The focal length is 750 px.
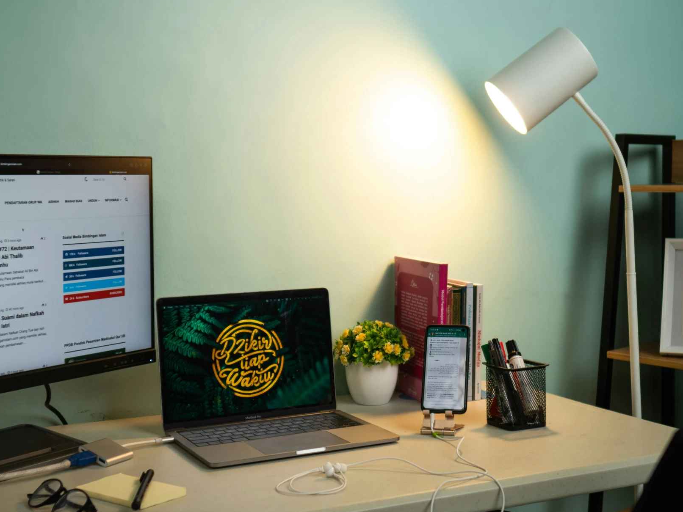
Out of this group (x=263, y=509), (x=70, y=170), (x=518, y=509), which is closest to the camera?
(x=263, y=509)

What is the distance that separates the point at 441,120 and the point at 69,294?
1039 mm

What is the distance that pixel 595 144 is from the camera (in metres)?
2.18

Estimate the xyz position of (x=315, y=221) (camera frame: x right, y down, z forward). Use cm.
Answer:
(-6, -8, 174)

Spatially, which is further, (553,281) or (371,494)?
(553,281)

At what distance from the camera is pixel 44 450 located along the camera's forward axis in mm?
1247

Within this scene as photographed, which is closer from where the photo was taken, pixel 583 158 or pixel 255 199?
pixel 255 199

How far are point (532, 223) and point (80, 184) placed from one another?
1.26 metres

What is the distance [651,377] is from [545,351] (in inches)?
19.8

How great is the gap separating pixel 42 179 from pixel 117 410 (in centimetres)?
54

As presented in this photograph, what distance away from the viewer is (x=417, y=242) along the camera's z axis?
190 cm

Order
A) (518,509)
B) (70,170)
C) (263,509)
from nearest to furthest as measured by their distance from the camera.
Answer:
(263,509)
(70,170)
(518,509)

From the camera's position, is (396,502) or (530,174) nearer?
(396,502)

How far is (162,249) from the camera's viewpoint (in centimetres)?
157

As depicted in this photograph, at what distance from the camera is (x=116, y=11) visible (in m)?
1.49

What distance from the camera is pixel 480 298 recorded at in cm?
170

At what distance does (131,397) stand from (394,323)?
0.66 metres

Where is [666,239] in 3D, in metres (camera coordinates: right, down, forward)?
(0.90, -0.05, 2.08)

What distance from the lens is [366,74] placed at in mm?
1785

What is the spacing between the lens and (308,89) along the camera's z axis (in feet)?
5.61

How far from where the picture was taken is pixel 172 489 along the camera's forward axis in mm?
1112

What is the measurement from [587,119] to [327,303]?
3.45 feet

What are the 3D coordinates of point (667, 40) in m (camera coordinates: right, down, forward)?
(1.00, -0.66, 2.31)
